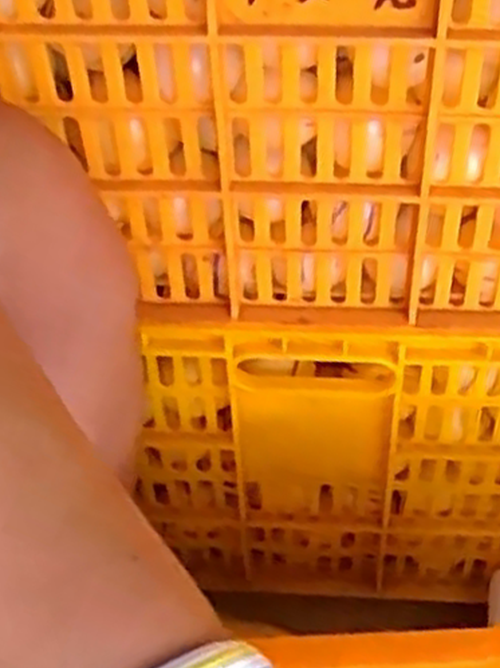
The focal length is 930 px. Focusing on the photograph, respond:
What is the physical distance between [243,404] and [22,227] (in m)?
0.270

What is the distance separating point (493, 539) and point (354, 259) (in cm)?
29.6

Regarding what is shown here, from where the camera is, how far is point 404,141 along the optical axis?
467 mm

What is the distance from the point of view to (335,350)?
0.558 m

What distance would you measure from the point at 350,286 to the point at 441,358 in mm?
72

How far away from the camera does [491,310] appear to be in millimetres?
535

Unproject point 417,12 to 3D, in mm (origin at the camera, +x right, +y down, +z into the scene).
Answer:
(75, -144, 403)

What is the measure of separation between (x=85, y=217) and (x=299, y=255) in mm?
168

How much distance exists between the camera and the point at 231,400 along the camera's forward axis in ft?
1.967

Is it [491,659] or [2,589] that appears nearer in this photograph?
[2,589]

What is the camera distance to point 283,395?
1.925 ft

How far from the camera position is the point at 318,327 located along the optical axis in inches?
21.40

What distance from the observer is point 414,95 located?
461mm

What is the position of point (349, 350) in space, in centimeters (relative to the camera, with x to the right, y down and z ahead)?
(6.0, 0.9, 55.6)

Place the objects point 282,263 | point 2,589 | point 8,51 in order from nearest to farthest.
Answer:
point 2,589, point 8,51, point 282,263

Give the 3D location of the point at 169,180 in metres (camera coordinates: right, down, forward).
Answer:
(-0.042, -0.081, 0.482)

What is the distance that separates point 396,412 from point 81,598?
39.8 centimetres

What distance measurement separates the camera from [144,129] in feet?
1.536

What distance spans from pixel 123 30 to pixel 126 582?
0.275 meters

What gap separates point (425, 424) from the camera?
0.615m

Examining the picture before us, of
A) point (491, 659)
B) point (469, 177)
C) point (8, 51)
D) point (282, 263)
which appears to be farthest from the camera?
point (282, 263)

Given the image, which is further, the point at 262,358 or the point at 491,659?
the point at 262,358

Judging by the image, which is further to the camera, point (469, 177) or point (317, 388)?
point (317, 388)
